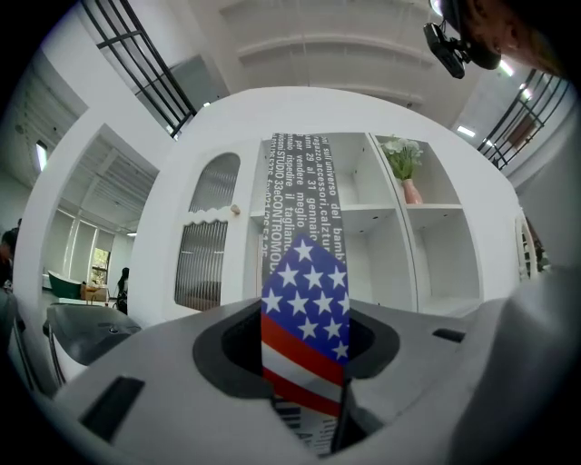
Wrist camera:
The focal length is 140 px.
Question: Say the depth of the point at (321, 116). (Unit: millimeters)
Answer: 766

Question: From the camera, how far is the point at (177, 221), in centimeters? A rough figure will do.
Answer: 38

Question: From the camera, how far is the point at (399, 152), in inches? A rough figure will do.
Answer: 14

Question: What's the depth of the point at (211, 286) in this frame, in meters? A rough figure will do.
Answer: 0.30

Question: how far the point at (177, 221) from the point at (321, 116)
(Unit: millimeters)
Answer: 1029

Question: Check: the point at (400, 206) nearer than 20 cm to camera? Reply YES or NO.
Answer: NO

